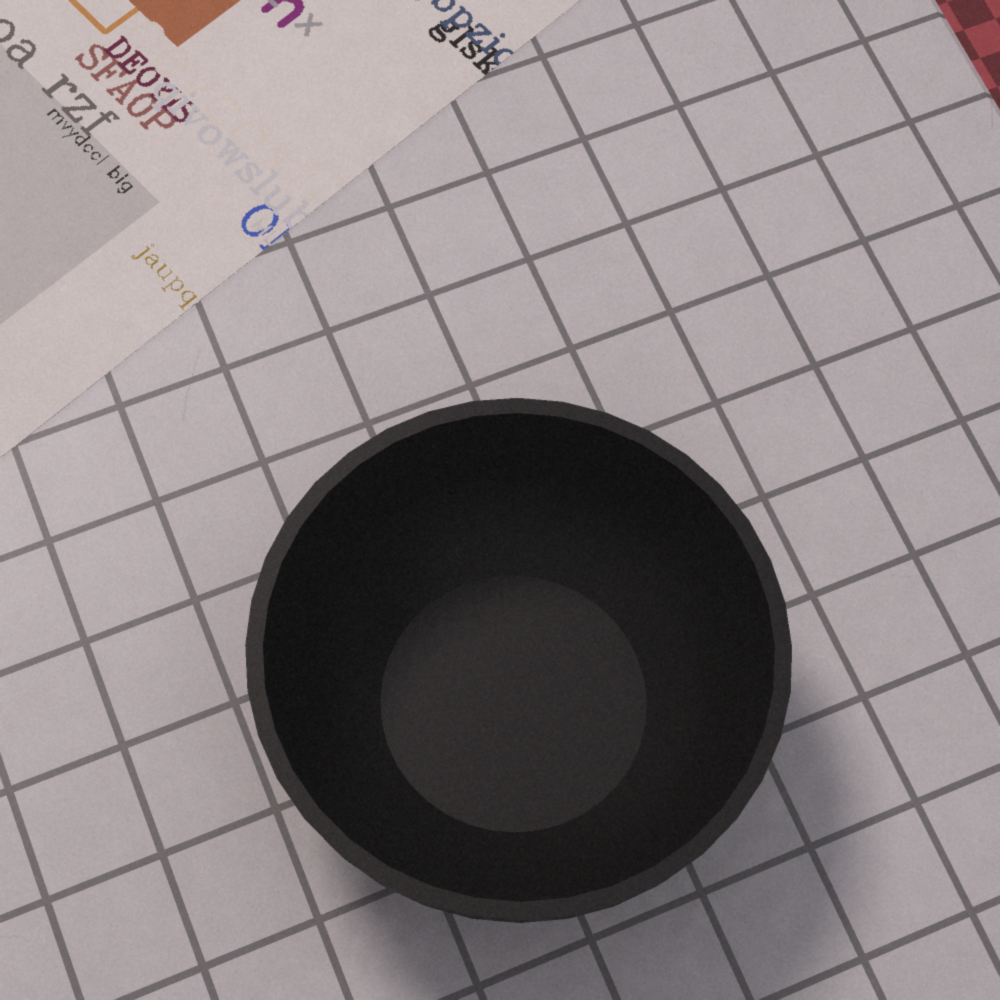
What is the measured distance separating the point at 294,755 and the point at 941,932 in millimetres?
122

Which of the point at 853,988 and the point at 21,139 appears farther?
the point at 21,139

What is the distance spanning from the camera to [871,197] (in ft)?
1.432

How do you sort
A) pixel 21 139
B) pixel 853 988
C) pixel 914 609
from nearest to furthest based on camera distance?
pixel 853 988
pixel 914 609
pixel 21 139

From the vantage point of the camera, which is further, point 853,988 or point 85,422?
point 85,422

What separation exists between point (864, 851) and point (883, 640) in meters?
0.041

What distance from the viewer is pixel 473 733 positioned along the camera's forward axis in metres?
0.387

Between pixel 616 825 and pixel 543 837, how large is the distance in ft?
0.044

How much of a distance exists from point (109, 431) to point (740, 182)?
0.140 metres

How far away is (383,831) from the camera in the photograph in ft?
1.211

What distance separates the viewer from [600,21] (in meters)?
0.451

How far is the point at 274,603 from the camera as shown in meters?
0.365

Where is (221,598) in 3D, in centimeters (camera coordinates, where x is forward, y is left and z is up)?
(40.0, 5.3, -1.9)

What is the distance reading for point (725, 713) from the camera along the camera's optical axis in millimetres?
375

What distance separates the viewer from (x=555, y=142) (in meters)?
0.440

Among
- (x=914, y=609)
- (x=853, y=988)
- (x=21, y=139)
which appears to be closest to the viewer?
(x=853, y=988)

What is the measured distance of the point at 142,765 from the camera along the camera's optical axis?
38.7 cm

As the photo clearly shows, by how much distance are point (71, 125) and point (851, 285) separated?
165 millimetres

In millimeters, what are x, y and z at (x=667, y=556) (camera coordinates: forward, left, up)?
(388, -31, -10)

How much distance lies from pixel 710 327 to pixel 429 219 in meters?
0.062

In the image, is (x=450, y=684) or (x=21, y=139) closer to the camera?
(x=450, y=684)

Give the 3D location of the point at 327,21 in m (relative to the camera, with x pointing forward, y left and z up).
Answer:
(0.449, 0.037, 0.103)

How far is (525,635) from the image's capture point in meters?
0.394
